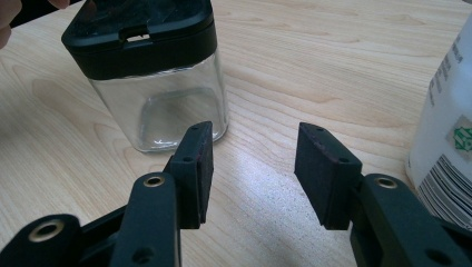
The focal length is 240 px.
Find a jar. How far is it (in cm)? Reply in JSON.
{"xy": [150, 71], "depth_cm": 11.8}
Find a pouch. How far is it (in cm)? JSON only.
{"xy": [451, 128], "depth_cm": 9.1}
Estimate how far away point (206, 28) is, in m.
0.114
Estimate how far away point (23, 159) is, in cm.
18.1
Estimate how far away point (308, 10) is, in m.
0.299
